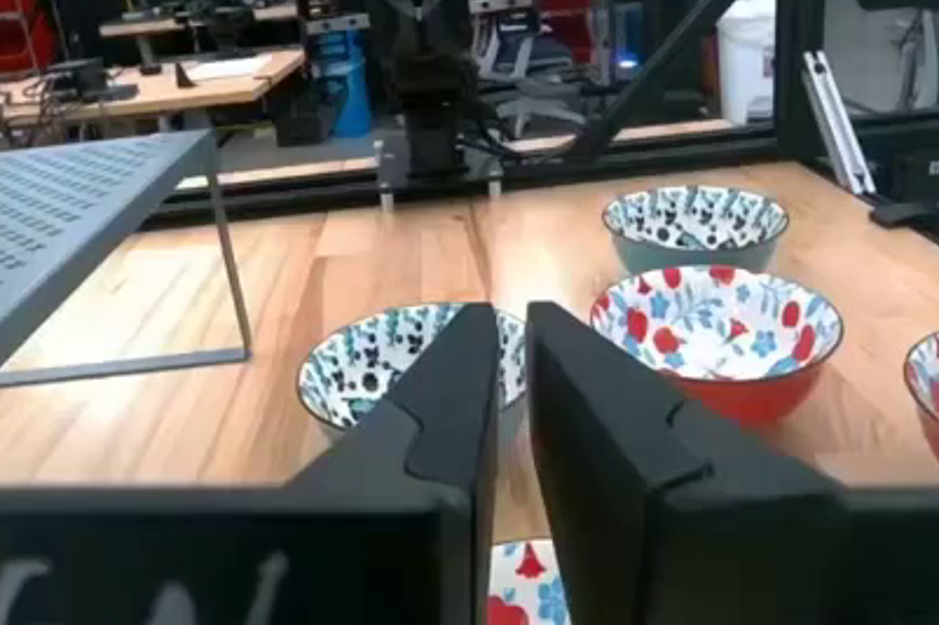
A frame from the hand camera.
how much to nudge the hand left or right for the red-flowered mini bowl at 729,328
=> About 0.148 m right, I think.
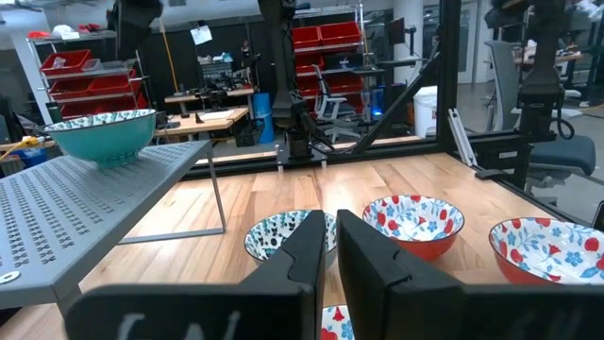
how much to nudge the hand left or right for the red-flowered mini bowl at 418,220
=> About 0.148 m right, I think.
